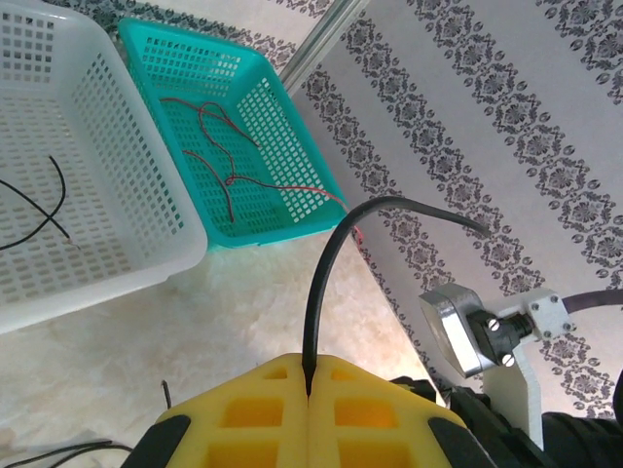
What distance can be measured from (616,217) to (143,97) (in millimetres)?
654

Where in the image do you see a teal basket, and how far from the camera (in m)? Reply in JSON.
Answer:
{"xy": [282, 112], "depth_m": 0.651}

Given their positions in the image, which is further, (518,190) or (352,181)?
(352,181)

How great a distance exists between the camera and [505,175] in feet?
2.02

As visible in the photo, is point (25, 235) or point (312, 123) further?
point (312, 123)

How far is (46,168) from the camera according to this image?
0.44 meters

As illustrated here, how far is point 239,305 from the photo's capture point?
0.52 meters

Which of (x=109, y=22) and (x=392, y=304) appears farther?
(x=392, y=304)

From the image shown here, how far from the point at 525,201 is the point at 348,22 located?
0.47m

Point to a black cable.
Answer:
(326, 263)

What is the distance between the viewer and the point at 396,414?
0.215 ft

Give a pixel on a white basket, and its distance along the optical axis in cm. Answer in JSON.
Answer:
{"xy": [127, 146], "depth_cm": 45.2}

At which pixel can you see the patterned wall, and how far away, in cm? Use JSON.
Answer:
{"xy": [506, 127], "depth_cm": 60.0}

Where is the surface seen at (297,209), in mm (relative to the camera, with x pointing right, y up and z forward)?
(-13, 47, 644)

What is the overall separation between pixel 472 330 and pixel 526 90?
532 mm

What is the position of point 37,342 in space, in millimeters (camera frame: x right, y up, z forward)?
(-257, -101, 363)

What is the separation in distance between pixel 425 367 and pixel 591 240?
0.38 metres

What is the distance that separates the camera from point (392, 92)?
0.71 meters

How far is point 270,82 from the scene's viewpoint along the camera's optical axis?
2.168 feet

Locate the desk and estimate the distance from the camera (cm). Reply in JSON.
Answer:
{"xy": [243, 312], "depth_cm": 52.1}

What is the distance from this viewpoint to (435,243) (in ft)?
2.35

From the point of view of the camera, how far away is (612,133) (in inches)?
20.35
